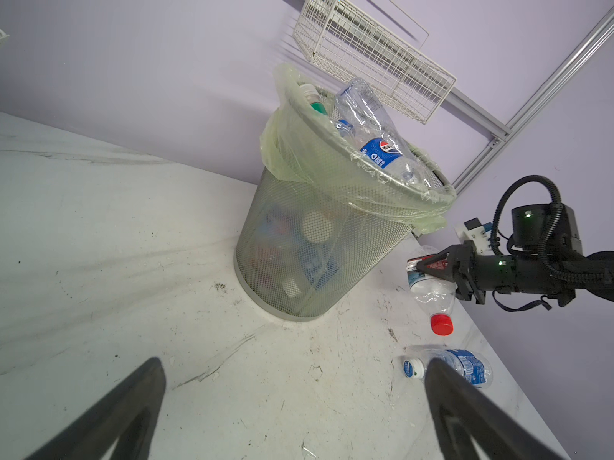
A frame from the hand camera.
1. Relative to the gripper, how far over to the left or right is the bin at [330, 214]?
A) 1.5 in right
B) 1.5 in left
A
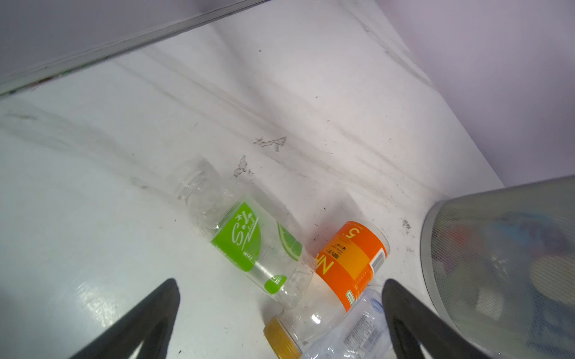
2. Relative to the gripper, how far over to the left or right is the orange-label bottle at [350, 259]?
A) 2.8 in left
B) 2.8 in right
B
